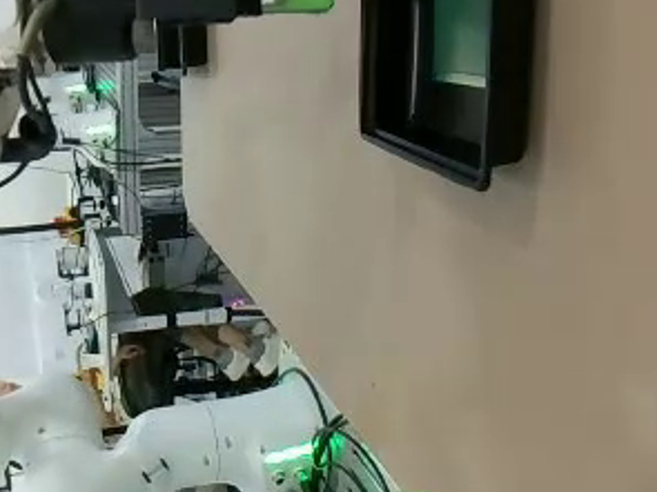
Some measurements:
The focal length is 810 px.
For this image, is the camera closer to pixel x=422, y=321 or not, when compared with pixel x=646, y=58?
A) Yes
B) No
B) No
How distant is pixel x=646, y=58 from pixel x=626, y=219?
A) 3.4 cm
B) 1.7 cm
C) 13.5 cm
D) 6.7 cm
D) 6.7 cm
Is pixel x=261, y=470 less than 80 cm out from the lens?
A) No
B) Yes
A) No
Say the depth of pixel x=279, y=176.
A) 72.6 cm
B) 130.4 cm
A) 72.6 cm
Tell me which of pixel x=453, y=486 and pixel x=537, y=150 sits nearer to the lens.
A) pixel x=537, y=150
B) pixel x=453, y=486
A) pixel x=537, y=150
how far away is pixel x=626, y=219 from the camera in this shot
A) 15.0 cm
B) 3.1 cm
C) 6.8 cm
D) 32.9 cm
D) 32.9 cm
